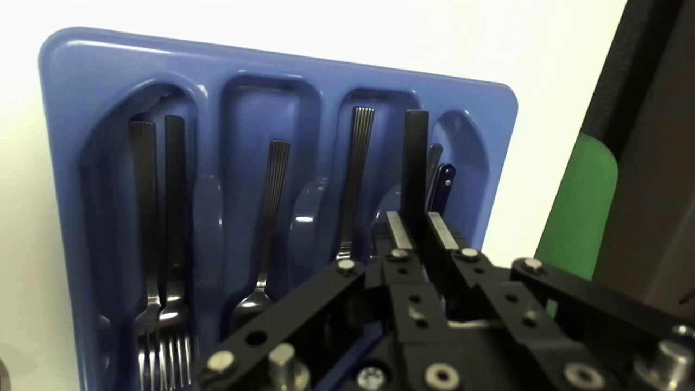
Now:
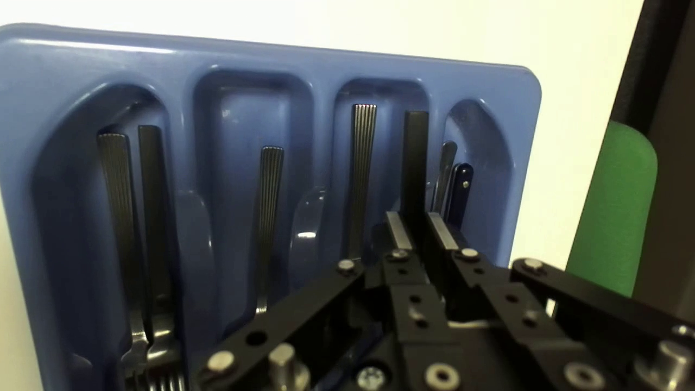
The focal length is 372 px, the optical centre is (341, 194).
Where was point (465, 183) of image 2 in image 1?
[447, 182]
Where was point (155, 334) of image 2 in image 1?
[168, 299]
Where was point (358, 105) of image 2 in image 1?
[358, 108]
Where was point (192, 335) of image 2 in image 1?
[199, 302]
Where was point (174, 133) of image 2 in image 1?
[201, 125]
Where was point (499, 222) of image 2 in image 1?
[474, 217]
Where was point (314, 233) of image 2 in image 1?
[312, 218]
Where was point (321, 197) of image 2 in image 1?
[321, 187]
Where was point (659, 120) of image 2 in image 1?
[637, 129]
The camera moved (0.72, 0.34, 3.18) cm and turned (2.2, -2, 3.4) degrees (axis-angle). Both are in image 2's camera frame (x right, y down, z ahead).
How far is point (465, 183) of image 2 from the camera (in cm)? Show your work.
Match in image 1: (447, 182)
Lens distortion: small
Corrected for the turn = (447, 182) rotated by (-2.2, 2, -3.4) degrees = (461, 190)
Parallax in y = 190 − 183 = 7 px, too small to triangulate
Depth by eye ≈ 26.5 cm
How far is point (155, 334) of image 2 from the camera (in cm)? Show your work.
Match in image 1: (168, 299)
Lens distortion: small
Corrected for the turn = (168, 299) rotated by (-2.2, 2, -3.4) degrees = (188, 323)
Parallax in x = 188 − 155 = 33 px
Pixels from centre = 188 − 341 = -153 px
Depth = (focal length × move right − pixels from centre × move ahead) ÷ parallax = (372 × 0.72 − (-153) × 3.18) ÷ 33 = (267.84 − (-486.54)) ÷ 33 = 754.38 ÷ 33 = 22.9 cm
